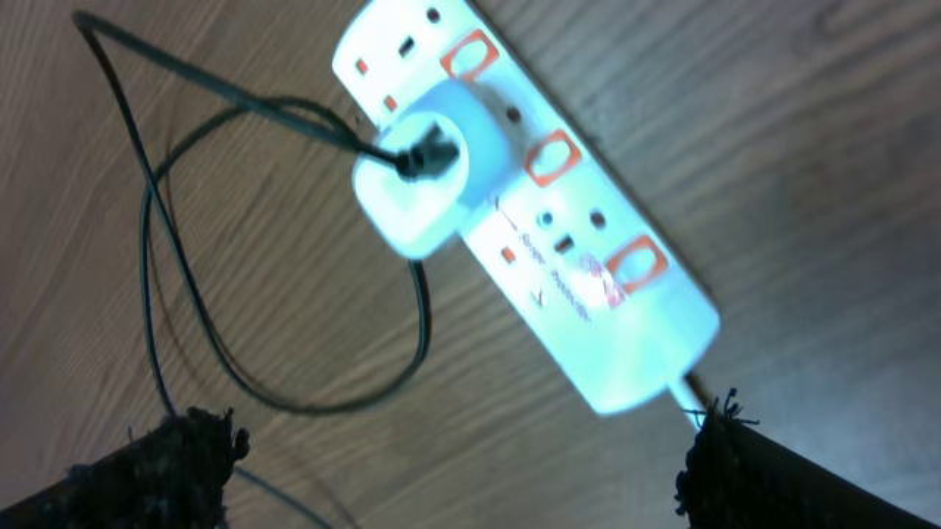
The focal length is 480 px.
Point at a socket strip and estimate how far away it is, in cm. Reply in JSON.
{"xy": [609, 300], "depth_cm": 19.2}
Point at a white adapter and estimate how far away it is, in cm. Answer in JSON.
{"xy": [419, 210], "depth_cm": 18.3}
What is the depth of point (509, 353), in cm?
24.6
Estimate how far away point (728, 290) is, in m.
0.198
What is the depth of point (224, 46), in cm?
27.8
